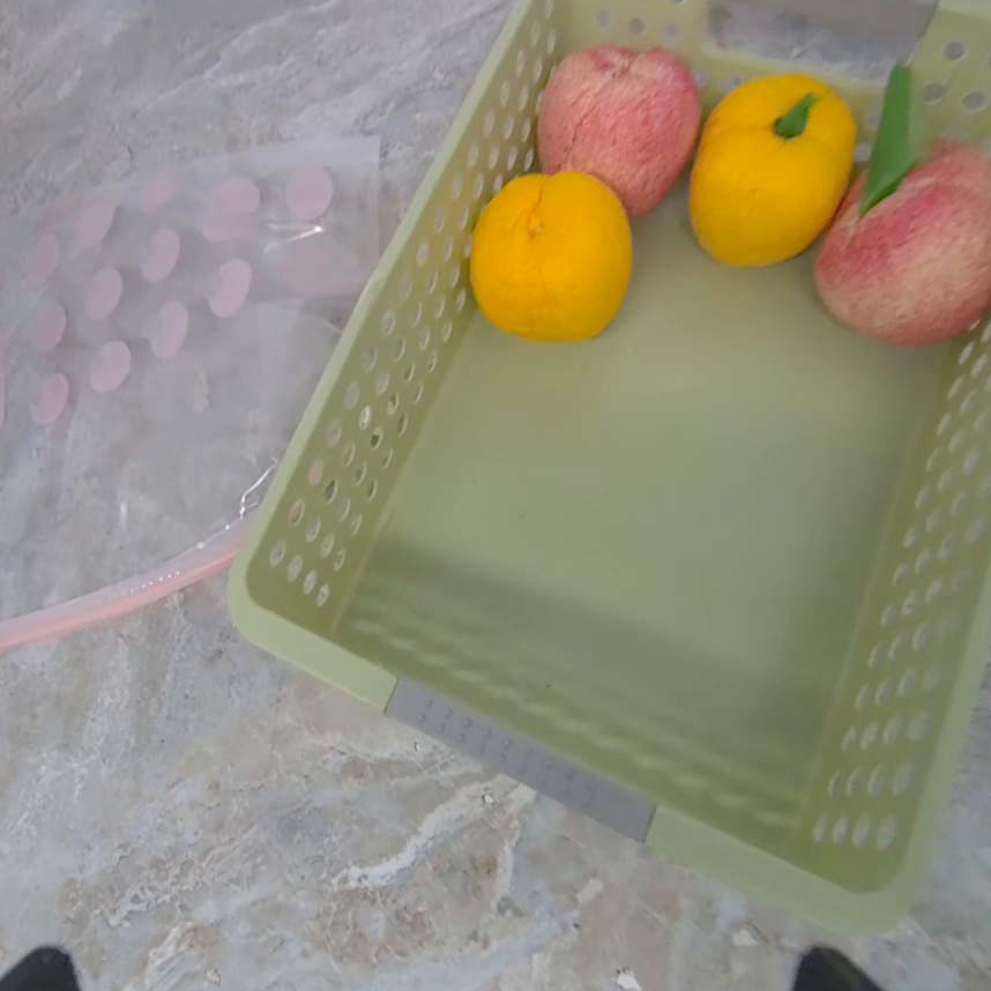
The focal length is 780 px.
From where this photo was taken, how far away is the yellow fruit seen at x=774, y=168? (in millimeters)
Around 310 mm.

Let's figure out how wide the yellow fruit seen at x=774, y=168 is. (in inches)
Around 2.4 in.

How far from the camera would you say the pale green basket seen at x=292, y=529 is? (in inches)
Around 10.7 in.

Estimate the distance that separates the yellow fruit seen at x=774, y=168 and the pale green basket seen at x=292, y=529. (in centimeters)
Around 23.2 cm.

